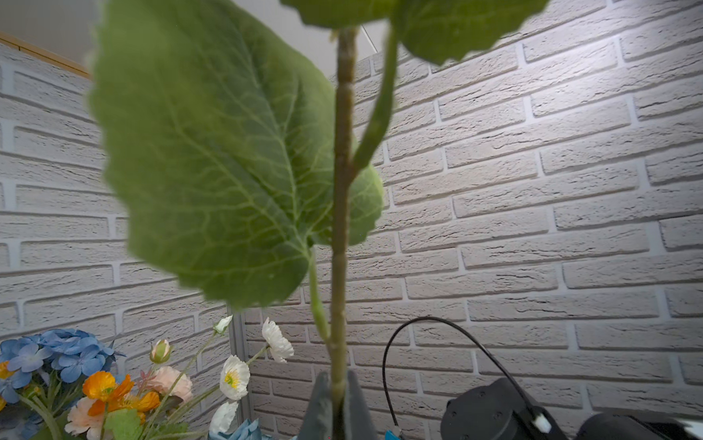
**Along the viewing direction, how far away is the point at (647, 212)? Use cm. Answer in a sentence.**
In this image, the depth of the point at (647, 212) is roughly 44.6 cm.

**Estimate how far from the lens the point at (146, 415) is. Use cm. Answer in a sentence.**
The point at (146, 415) is at a depth of 33.6 cm.

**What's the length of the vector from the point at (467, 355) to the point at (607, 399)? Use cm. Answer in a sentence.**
The distance separating the point at (467, 355) and the point at (607, 399) is roughly 21.1 cm.

